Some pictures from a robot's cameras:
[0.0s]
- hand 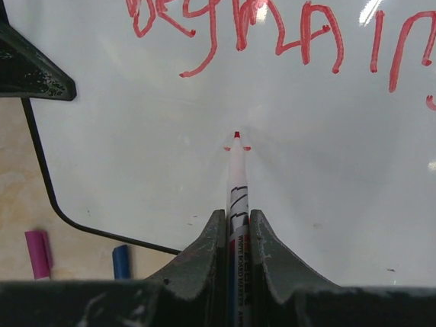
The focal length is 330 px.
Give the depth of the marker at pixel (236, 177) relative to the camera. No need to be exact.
0.16 m.

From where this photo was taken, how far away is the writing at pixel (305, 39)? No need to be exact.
0.16 m.

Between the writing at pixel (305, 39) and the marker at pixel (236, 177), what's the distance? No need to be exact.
0.07 m.

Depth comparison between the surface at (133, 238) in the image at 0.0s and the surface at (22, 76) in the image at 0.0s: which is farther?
The surface at (133, 238) in the image at 0.0s.

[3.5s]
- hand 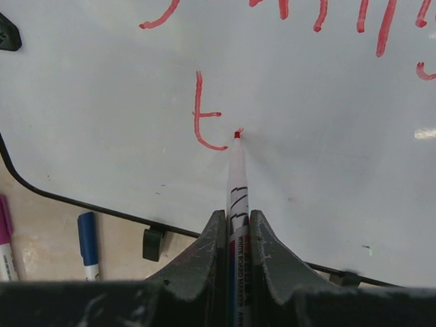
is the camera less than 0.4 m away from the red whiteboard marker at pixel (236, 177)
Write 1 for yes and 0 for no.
1

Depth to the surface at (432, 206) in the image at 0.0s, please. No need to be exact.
0.18 m.

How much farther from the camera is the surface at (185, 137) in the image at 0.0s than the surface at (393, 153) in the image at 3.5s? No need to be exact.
0.04 m.

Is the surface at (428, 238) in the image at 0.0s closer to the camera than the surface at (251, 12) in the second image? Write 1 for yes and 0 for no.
0

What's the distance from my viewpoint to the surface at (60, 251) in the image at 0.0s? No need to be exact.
0.30 m.

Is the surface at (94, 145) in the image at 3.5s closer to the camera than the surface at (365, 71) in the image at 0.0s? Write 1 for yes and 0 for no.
0

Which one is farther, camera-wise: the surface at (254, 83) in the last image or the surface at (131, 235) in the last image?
The surface at (131, 235) in the last image.

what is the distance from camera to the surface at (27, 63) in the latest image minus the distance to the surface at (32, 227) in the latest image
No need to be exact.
-0.09 m.

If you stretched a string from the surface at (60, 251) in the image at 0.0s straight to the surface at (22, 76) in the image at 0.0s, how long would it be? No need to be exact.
0.16 m.

